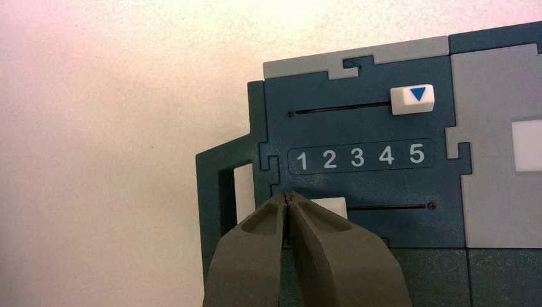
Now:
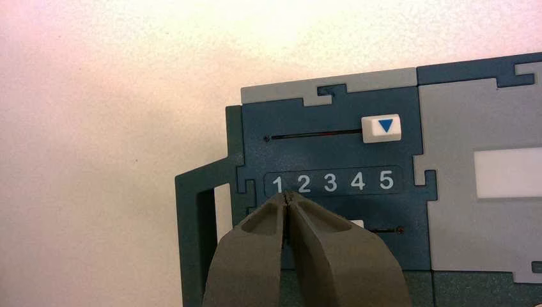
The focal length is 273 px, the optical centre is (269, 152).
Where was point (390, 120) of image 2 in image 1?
[423, 88]
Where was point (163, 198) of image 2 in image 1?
[180, 185]
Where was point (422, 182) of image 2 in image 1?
[455, 155]
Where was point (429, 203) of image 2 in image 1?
[463, 177]
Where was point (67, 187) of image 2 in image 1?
[84, 175]
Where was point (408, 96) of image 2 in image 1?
[440, 65]
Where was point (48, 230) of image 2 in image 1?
[66, 218]
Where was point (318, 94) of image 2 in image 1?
[344, 67]
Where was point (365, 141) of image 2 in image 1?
[394, 112]
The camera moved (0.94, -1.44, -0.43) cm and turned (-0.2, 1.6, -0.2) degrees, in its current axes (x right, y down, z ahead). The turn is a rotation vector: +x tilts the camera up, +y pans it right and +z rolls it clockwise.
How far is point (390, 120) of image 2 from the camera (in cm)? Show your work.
In image 1: (423, 88)
Lens distortion: small
Without the rotation = (423, 88) rotated by (0.2, -1.6, 0.2) degrees = (413, 88)
Shift in y = 88 − 120 = -32 px
Pixels from centre = 88 − 152 = -64 px
Depth = (focal length × move down − pixels from centre × move ahead) ÷ shift = (273 × (-1.44) − (-64) × (-0.43)) ÷ (-32) = (-393.12 − 27.52) ÷ (-32) = -420.64 ÷ (-32) = 13.1 cm
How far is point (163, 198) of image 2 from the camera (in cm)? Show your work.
In image 1: (180, 185)
Lens distortion: small
Without the rotation = (180, 185) rotated by (0.2, -1.6, 0.2) degrees = (171, 184)
Shift in y = 184 − 198 = -14 px
Pixels from centre = 184 − 152 = 32 px
Depth = (focal length × move down − pixels from centre × move ahead) ÷ shift = (273 × (-1.44) − 32 × (-0.43)) ÷ (-14) = (-393.12 − (-13.76)) ÷ (-14) = -379.36 ÷ (-14) = 27.1 cm
